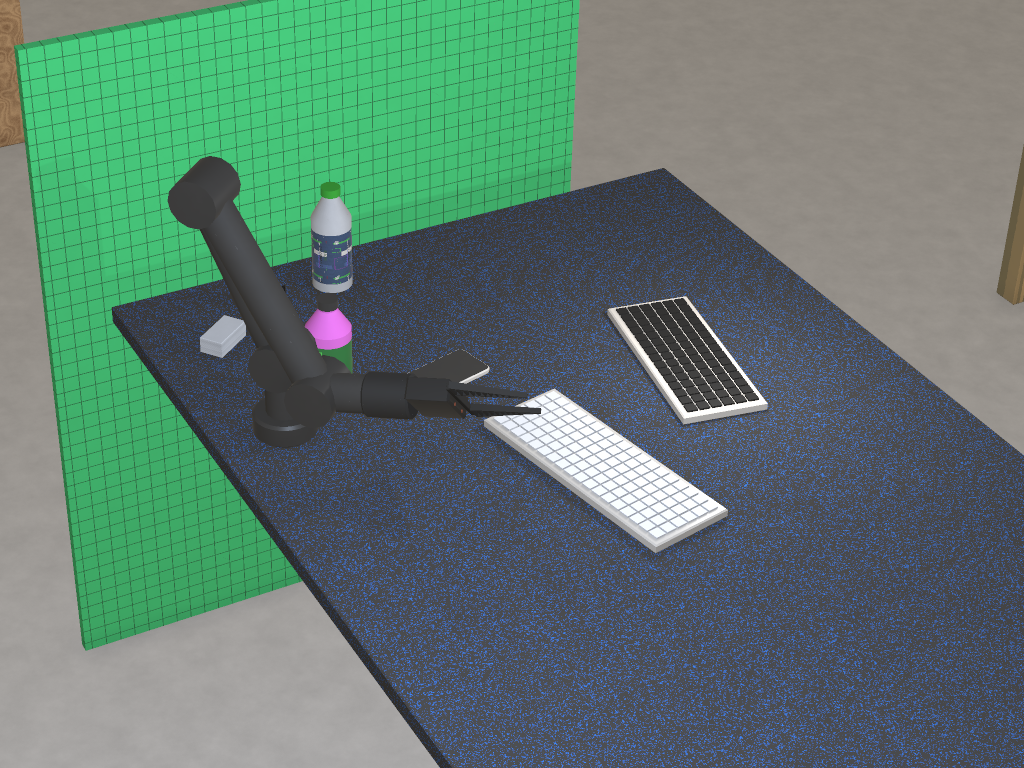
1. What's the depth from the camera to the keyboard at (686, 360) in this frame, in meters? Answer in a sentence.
Relative to the camera, the keyboard at (686, 360) sits at a depth of 3.11 metres.
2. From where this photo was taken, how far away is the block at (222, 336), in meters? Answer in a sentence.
From the lens, the block at (222, 336) is about 3.11 metres away.
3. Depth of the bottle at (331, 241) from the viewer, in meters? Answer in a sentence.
The bottle at (331, 241) lies at roughly 3.22 metres from the camera.
